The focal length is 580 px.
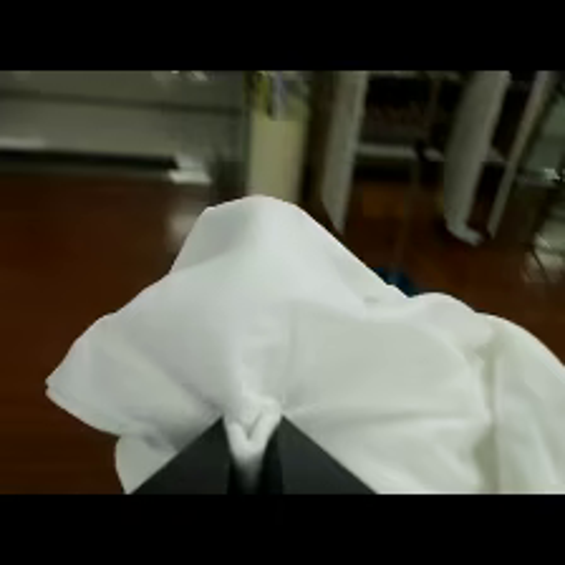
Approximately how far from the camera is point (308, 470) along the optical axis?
148 millimetres
